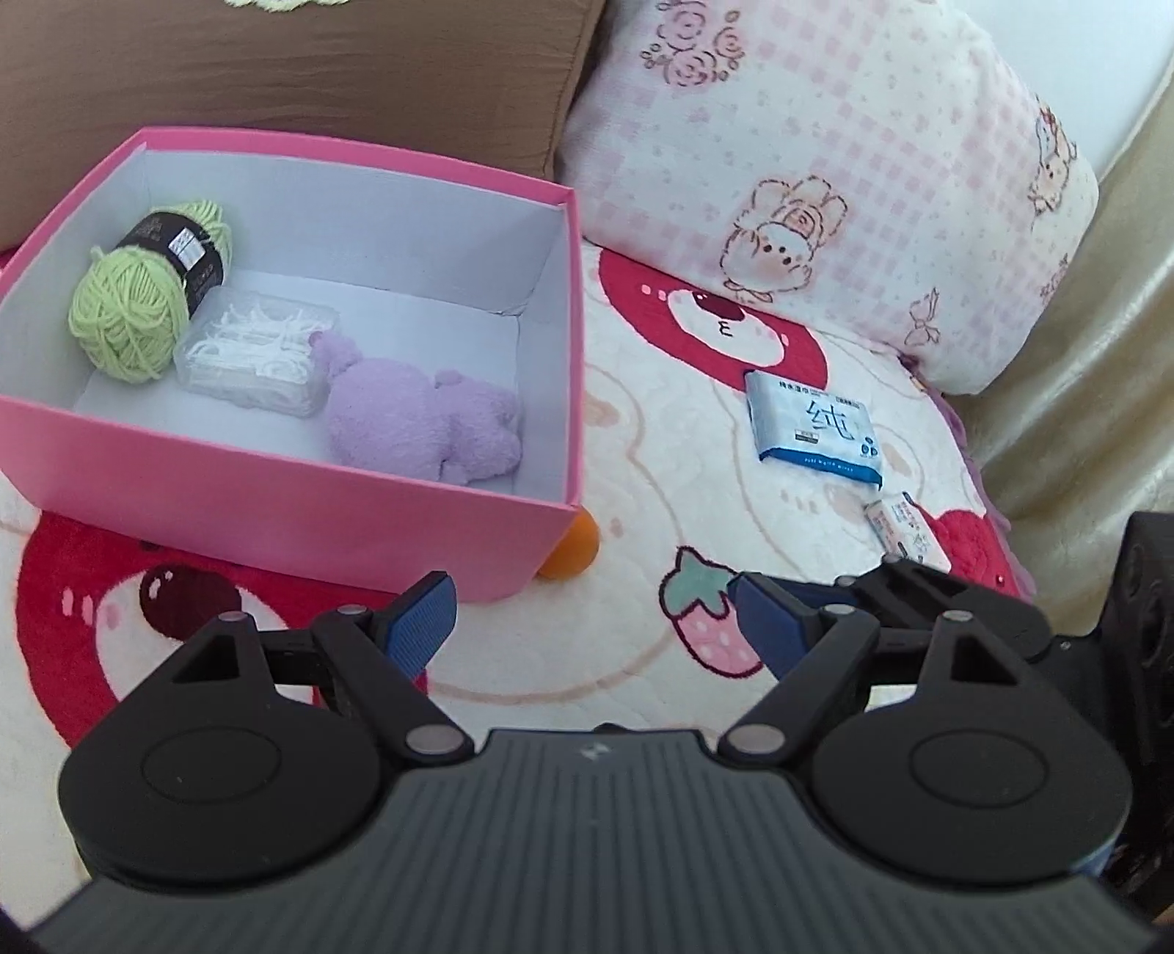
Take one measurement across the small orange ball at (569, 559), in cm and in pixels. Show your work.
Actual span ~ 3.5 cm
Edge pixels: (556, 580), (595, 521)
Span in pixels = sqrt((595 - 556)**2 + (580 - 521)**2) = 71 px
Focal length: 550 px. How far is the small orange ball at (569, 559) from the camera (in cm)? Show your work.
Depth = focal length * actual span / span in pixels = 550 * 3.5 / 71 = 27.1 cm
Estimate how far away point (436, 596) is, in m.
0.123
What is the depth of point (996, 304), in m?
0.492
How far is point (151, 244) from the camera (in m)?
0.205
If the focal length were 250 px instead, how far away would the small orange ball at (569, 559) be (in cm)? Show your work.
Depth = focal length * actual span / span in pixels = 250 * 3.5 / 71 = 12.3 cm
